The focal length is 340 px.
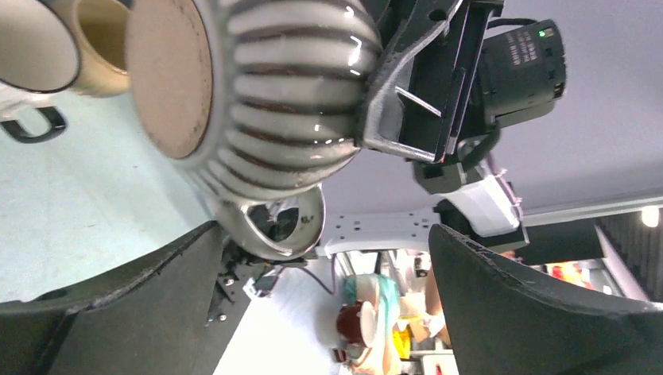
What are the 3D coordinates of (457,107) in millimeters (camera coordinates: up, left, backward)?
(42, -66, -178)

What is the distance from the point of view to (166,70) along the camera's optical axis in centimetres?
11.2

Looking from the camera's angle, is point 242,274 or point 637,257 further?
point 637,257

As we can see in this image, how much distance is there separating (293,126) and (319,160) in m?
0.016

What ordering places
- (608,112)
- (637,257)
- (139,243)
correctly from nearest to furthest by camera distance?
1. (139,243)
2. (608,112)
3. (637,257)

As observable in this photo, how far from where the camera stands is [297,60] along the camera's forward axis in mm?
97

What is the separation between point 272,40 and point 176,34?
33 mm

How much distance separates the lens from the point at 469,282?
0.343ft

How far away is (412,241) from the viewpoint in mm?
516

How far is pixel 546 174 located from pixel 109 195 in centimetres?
80.1

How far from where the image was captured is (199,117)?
0.353 feet

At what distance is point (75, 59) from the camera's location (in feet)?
0.997

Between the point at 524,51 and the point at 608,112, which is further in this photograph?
the point at 608,112

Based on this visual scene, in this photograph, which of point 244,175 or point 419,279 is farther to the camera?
point 419,279

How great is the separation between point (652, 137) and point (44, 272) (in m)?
0.962

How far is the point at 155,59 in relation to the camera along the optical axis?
114mm

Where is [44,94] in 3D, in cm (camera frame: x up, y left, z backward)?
(7.5, 23.3, -27.6)

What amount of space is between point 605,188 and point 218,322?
0.802m

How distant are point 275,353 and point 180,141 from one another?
61.1 centimetres

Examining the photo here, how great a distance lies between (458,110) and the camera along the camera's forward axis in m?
0.179

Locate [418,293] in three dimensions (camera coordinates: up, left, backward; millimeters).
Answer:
(-457, -375, -1461)

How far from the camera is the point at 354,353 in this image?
902 mm

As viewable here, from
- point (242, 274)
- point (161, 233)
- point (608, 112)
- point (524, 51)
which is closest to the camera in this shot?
point (524, 51)
